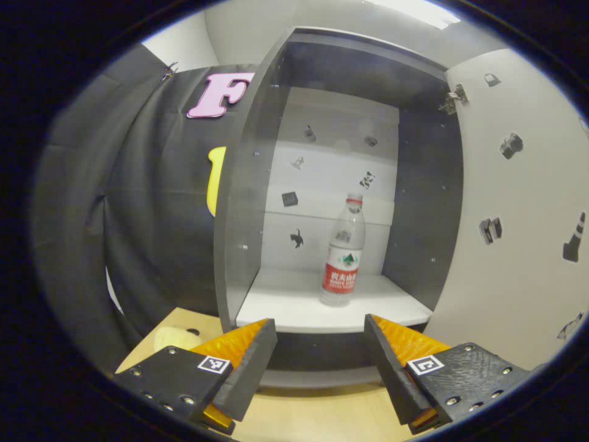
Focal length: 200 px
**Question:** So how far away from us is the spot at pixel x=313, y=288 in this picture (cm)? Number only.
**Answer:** 42.0

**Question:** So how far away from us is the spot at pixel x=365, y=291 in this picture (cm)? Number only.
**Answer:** 40.5

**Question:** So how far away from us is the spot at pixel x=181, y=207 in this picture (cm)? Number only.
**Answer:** 64.9

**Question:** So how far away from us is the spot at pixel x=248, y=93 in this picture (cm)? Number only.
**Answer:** 20.7

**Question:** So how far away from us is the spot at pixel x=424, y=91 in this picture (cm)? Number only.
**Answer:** 31.3

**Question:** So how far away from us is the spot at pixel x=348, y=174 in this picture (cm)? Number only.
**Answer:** 51.8

